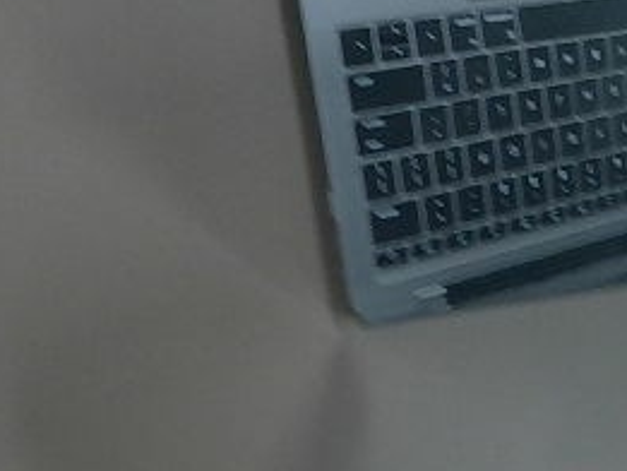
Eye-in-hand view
how much farther the spot at (515, 467) is than the spot at (73, 354) - 12.7 cm
camera proximity the spot at (395, 438) vs the spot at (106, 347) - the spot at (106, 347)
the spot at (142, 236) camera distance - 40.6 cm
measured depth of the spot at (241, 397) - 43.0 cm
measured depth of the spot at (202, 30) - 41.8 cm
